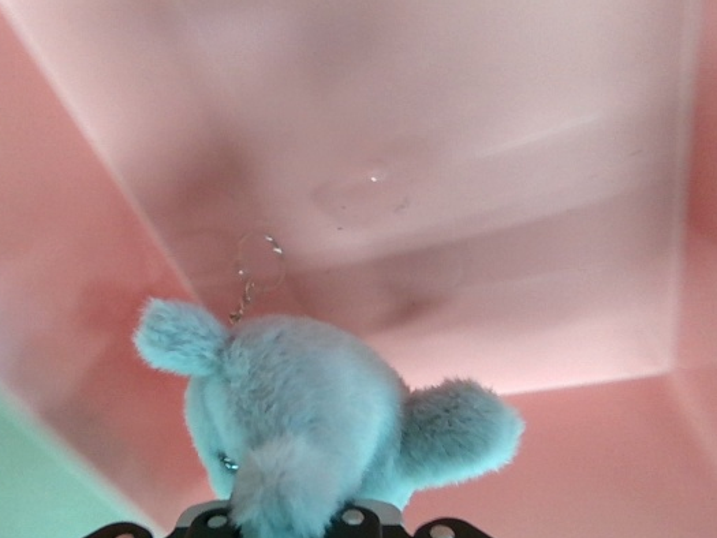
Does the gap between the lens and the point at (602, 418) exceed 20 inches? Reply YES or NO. NO
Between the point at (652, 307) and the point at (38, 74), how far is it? ~10.6 inches
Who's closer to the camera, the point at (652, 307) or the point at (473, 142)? The point at (473, 142)
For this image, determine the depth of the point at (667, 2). ~6.4 inches
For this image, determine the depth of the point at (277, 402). ~5.6 inches
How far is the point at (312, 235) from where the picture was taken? ~9.0 inches
